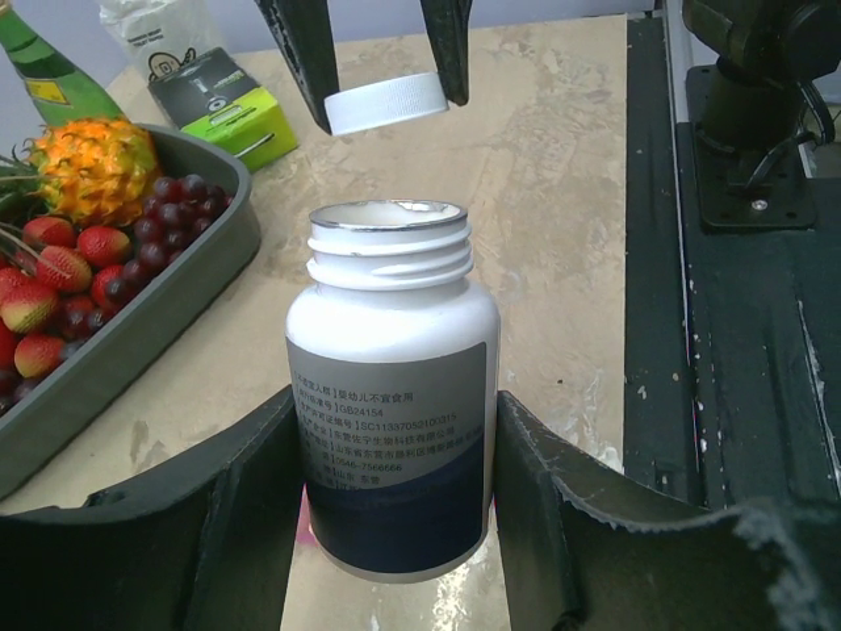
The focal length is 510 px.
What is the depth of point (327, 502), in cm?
11.8
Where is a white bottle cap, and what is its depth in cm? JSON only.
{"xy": [410, 97], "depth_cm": 15.2}
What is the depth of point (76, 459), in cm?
36.6
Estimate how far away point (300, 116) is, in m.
0.571
